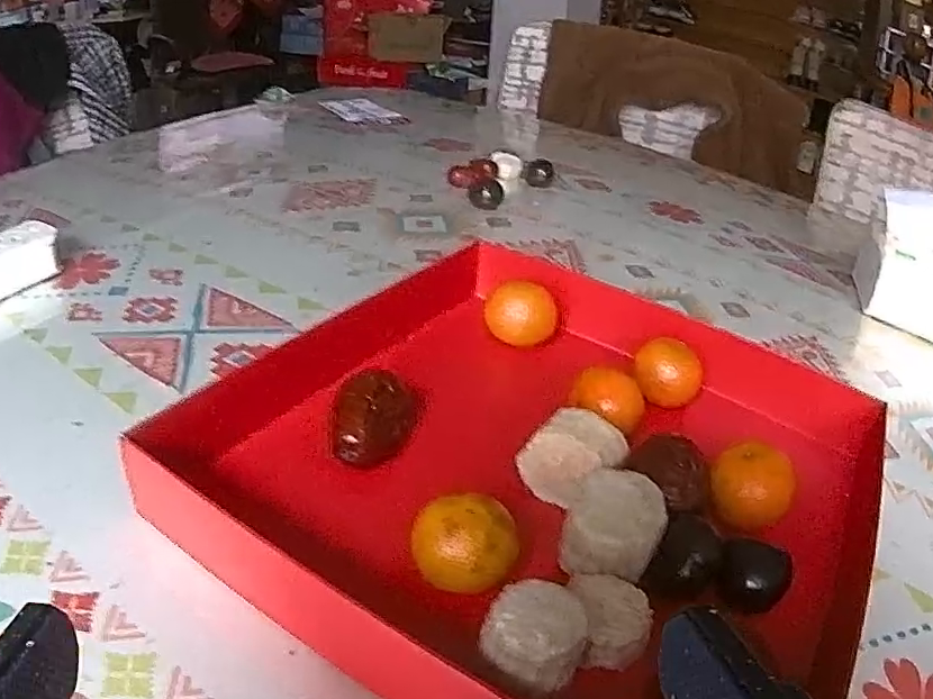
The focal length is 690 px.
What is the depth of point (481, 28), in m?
2.574
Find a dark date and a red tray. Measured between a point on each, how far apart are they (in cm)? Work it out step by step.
Dark date: at (374, 407), depth ≈ 25.9 cm
Red tray: at (232, 468), depth ≈ 26.1 cm
Offset in the image plane ≈ 5.9 cm
Depth offset = 26.1 - 25.9 = 0.2 cm
Distance = sqrt(offset in the image plane^2 + depth offset^2) = sqrt(5.9^2 + 0.2^2) = 5.9 cm
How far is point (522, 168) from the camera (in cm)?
58.4
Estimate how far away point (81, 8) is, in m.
3.200
